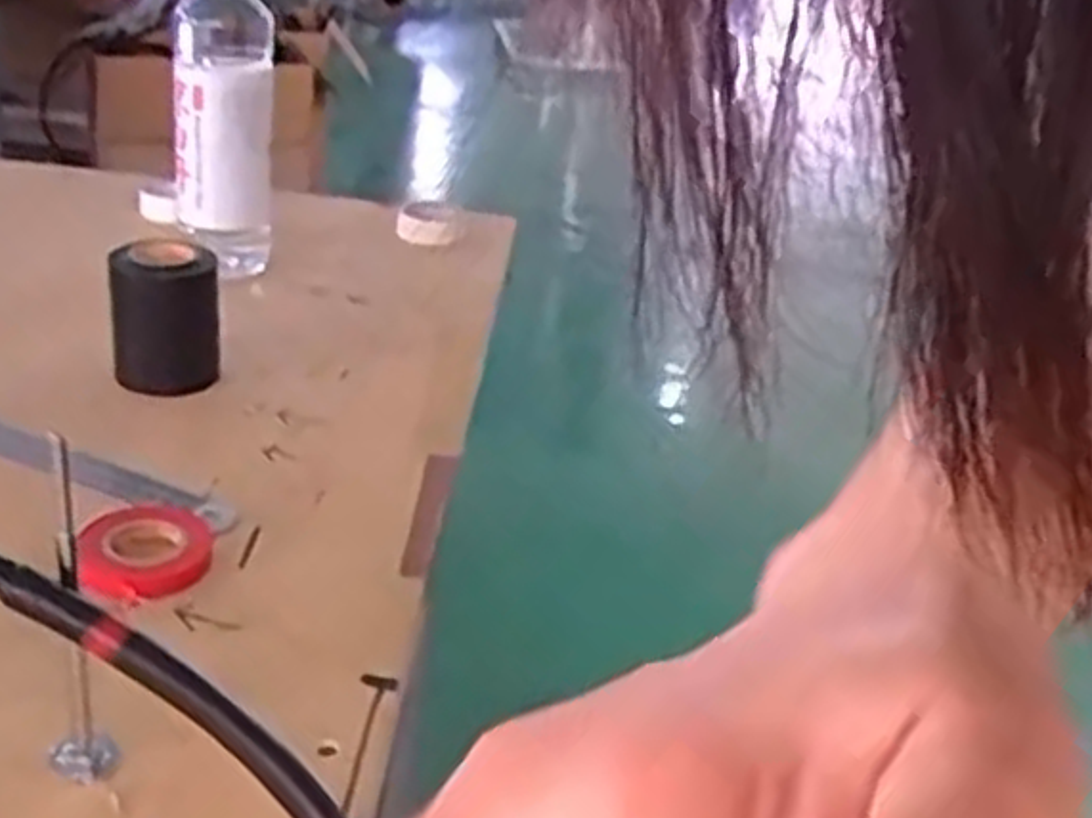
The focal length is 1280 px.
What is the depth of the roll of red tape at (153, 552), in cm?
56.7
